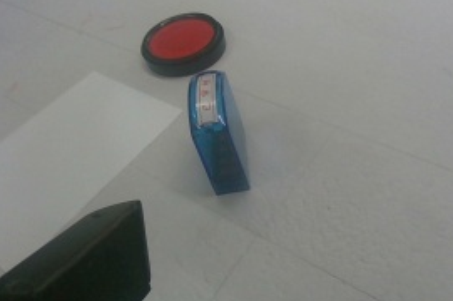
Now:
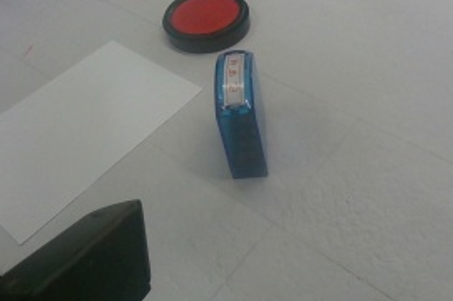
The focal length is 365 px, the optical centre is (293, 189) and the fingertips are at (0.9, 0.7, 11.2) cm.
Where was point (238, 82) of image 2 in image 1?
[210, 101]
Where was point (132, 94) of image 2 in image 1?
[115, 121]
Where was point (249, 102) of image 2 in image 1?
[223, 119]
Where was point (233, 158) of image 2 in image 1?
[213, 174]
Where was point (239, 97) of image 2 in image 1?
[212, 115]
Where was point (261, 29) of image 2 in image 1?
[237, 48]
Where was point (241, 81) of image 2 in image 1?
[213, 99]
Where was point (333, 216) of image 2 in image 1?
[316, 223]
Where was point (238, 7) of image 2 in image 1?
[212, 30]
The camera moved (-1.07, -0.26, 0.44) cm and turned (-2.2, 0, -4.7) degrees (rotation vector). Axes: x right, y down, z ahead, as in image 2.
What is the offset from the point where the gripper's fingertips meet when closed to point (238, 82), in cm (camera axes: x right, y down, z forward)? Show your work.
In image 1: (210, 101)
Lens distortion: small
With the camera's turn undone = (210, 101) rotated by (2.2, 0, 4.7) degrees = (217, 79)
Shift in x = 217 − 238 = -21 px
Pixels from centre = 217 − 293 = -76 px
Depth = (focal length × move right − pixels from centre × move ahead) ÷ shift = (365 × (-1.07) − (-76) × 0.44) ÷ (-21) = (-390.55 − (-33.44)) ÷ (-21) = -357.11 ÷ (-21) = 17.0 cm
Right of the camera = (x − centre x) × depth ÷ focal length = (238 − 293) × 17.0 ÷ 365 = -2.6 cm
Down from the camera = (y − centre y) × depth ÷ focal length = (82 − 189) × 17.0 ÷ 365 = -5.0 cm
Offset = (right, down, depth) − fingertips = (-2.6, -5.0, 17.0) − (0.9, 0.7, 11.2) = (-3.5, -5.7, 5.8) cm
Would closing now pinch that exact spot? no
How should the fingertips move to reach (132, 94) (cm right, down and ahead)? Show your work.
In image 1: (115, 121)
Lens distortion: small
With the camera's turn undone = (115, 121) rotated by (2.2, 0, 4.7) degrees = (120, 92)
Shift in x = 120 − 132 = -12 px
Pixels from centre = 120 − 293 = -173 px
Depth = (focal length × move right − pixels from centre × move ahead) ÷ shift = (365 × (-1.07) − (-173) × 0.44) ÷ (-12) = (-390.55 − (-76.12)) ÷ (-12) = -314.43 ÷ (-12) = 26.2 cm
Right of the camera = (x − centre x) × depth ÷ focal length = (132 − 293) × 26.2 ÷ 365 = -11.6 cm
Down from the camera = (y − centre y) × depth ÷ focal length = (94 − 189) × 26.2 ÷ 365 = -6.8 cm
Offset = (right, down, depth) − fingertips = (-11.6, -6.8, 26.2) − (0.9, 0.7, 11.2) = (-12.5, -7.5, 15.0) cm
Would closing now pinch that exact spot? no
